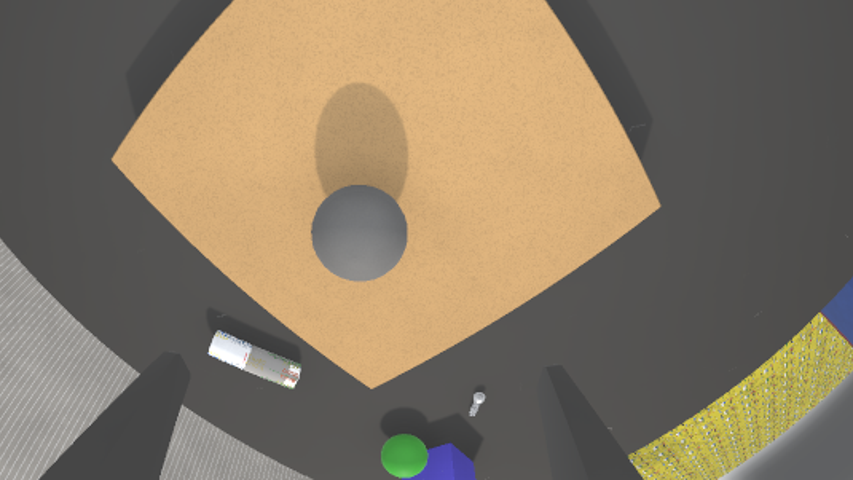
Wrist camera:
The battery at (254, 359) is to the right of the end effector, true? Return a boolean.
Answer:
False
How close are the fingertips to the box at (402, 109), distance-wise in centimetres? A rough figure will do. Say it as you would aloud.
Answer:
Twelve centimetres.
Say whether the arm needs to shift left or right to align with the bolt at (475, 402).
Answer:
Right.
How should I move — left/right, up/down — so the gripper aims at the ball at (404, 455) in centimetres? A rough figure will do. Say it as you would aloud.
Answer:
One centimetre right, twenty-five centimetres down.
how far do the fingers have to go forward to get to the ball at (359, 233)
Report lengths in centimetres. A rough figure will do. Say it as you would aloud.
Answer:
Seven centimetres.
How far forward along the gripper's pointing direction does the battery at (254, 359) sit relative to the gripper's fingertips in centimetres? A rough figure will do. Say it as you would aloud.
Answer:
Twelve centimetres.
